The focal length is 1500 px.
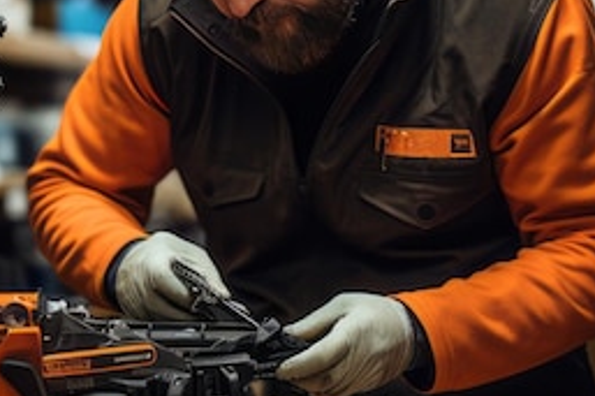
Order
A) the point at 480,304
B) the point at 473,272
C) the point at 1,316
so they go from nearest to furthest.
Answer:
the point at 1,316 → the point at 480,304 → the point at 473,272

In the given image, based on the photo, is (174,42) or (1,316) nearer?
(1,316)

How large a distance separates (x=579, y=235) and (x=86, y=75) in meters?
0.64

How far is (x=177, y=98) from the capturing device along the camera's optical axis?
1.76 m

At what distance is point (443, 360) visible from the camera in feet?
4.56

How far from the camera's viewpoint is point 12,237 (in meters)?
3.39

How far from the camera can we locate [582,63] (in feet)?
5.26

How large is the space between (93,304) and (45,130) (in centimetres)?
243

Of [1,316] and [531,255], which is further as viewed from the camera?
[531,255]

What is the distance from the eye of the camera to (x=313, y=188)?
1670 mm

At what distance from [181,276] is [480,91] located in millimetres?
381

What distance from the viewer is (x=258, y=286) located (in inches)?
69.7

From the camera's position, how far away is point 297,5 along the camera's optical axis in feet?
5.25

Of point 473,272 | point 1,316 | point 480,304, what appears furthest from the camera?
point 473,272

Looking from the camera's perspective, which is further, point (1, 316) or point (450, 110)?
point (450, 110)

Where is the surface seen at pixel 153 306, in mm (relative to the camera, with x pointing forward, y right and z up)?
(1509, -144, -109)

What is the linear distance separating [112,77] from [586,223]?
0.60 metres

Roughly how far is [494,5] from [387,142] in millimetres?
189

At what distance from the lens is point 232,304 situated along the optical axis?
4.34 ft

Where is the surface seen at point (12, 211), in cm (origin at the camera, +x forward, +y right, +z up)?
(395, -76, -4)

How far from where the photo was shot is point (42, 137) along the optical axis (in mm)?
3988

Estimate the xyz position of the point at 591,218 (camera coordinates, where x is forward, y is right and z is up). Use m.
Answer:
(1.56, 0.30, -0.02)

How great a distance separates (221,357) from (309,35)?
55 centimetres
